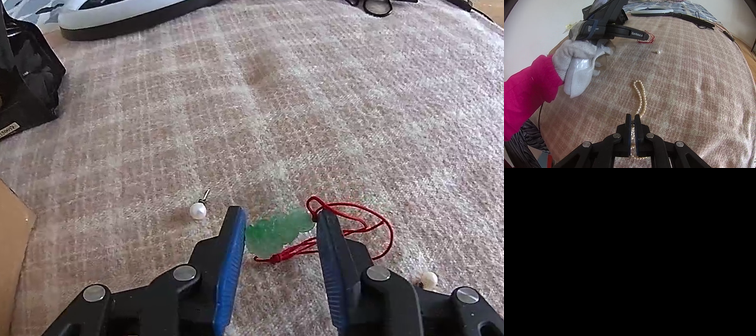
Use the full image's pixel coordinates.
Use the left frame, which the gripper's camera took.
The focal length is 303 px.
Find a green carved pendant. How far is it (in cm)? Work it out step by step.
Location: (278, 234)
Opposite edges: (273, 214), (283, 248)
Size in pixels = √((283 − 273)² + (248 − 214)²) = 35 px
Actual size ≈ 1.5 cm
Distance = focal length × actual size ÷ size in pixels = 303 × 1.5 ÷ 35 = 13.0 cm
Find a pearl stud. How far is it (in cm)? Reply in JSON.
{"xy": [198, 211], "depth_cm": 15.1}
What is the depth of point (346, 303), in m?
0.071
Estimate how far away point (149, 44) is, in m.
0.262
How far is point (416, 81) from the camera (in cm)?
22.8
